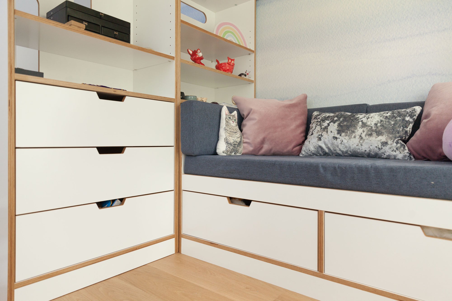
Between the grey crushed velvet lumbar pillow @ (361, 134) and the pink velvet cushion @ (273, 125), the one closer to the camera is the grey crushed velvet lumbar pillow.
